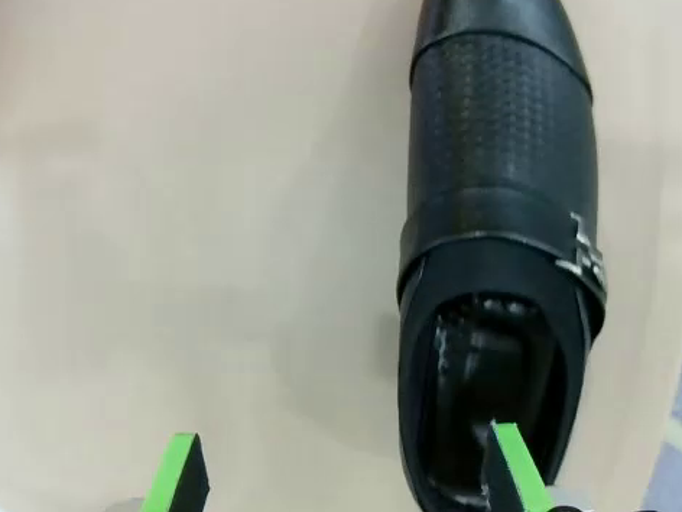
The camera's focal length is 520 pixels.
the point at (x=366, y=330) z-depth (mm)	273
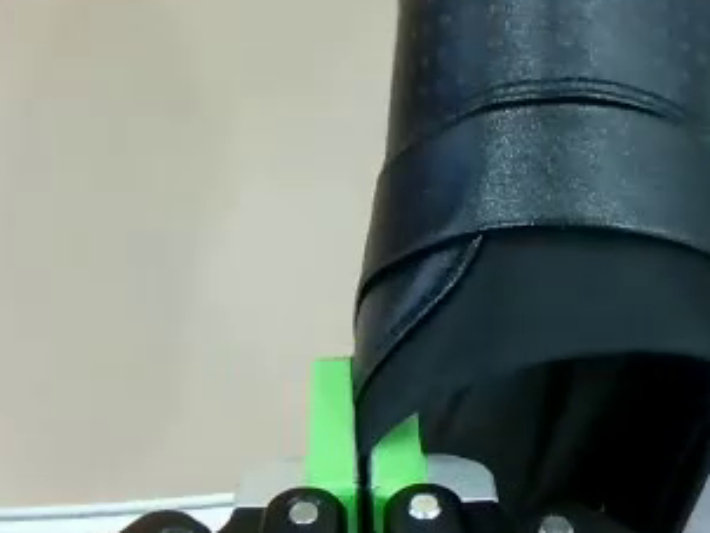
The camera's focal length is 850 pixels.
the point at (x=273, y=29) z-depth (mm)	440
